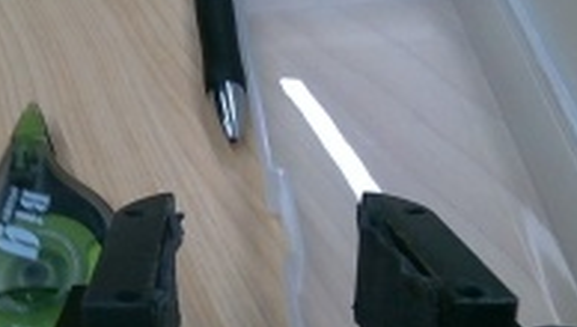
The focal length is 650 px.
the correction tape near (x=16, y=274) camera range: 13.4 cm
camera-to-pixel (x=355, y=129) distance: 17.9 cm
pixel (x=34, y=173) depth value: 15.0 cm
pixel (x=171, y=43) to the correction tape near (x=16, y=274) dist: 9.0 cm
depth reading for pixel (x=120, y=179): 16.6 cm
